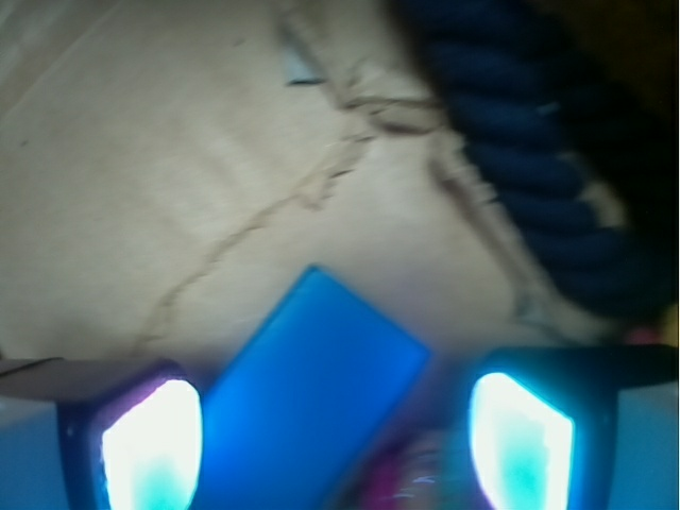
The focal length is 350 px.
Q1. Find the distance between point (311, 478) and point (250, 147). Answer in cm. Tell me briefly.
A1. About 7.1 centimetres, straight-line.

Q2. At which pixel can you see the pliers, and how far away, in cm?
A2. I can't find the pliers in this picture.

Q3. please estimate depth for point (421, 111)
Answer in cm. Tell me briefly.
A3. Somewhere near 8.0 centimetres.

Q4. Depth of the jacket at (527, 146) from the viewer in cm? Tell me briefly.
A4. I don't see any jacket in this image.

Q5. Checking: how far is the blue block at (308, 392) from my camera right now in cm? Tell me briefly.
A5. The blue block at (308, 392) sits about 6.5 centimetres away.

